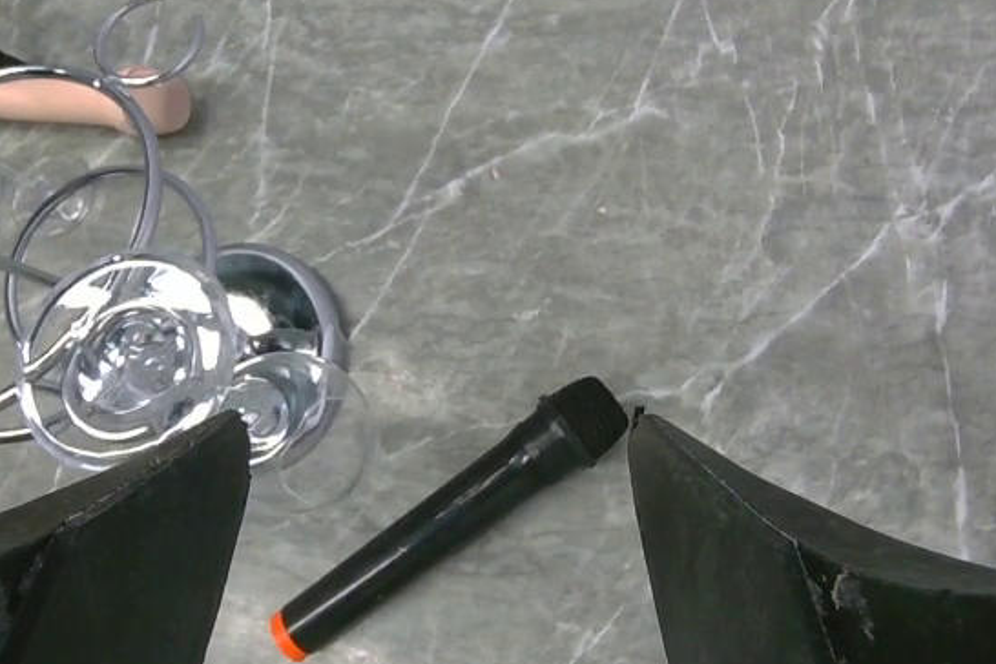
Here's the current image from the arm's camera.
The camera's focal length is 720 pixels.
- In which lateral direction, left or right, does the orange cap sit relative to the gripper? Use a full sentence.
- For alignment with the orange cap, the direction of travel is left.
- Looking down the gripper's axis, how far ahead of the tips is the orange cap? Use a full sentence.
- Along the gripper's pointing direction, the orange cap lies ahead of the fingertips by 0.04 m.
